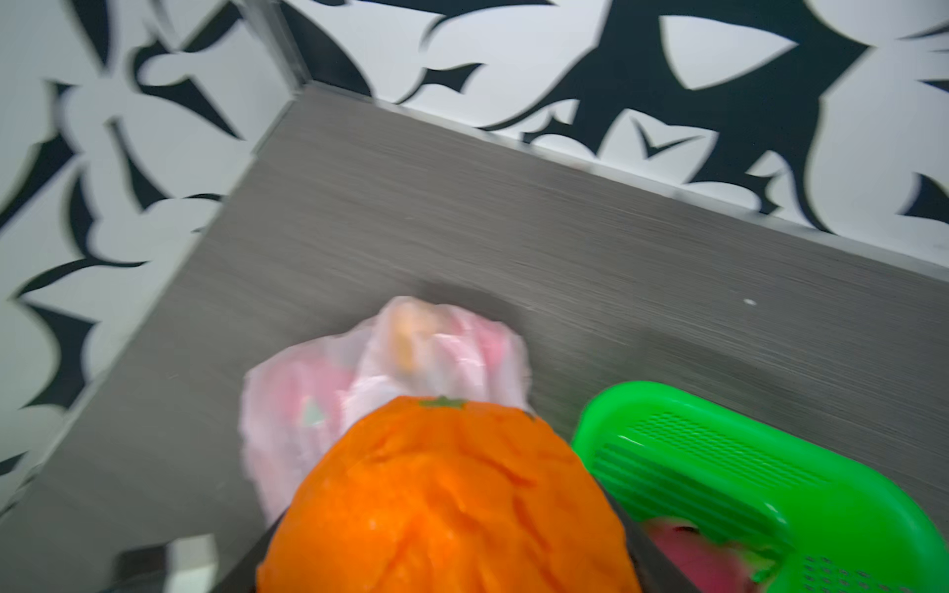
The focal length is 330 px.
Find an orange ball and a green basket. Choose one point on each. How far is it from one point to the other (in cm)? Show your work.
Orange ball: at (450, 497), depth ≈ 6.2 cm
Green basket: at (680, 458), depth ≈ 34.1 cm
Offset across the image ≈ 25.9 cm
Depth offset = 34.1 - 6.2 = 27.9 cm
Total distance = sqrt(offset across the image^2 + depth offset^2) = sqrt(25.9^2 + 27.9^2) = 38.1 cm
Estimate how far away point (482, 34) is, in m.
0.410
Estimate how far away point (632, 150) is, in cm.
46.5
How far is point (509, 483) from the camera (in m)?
0.067
